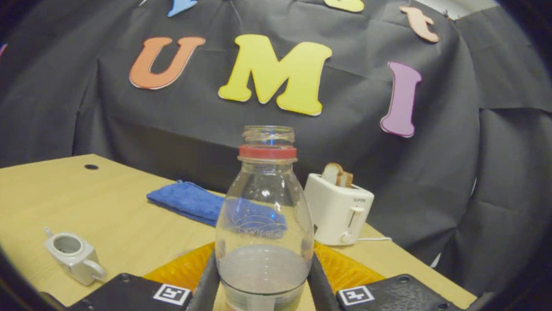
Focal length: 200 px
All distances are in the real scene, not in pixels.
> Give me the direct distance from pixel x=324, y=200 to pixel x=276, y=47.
0.609 m.
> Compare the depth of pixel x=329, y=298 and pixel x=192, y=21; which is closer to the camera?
Pixel x=329, y=298.
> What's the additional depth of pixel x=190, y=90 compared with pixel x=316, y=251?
0.548 m.
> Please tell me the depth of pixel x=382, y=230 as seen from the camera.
0.620 m.
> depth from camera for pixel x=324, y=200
0.460 m.
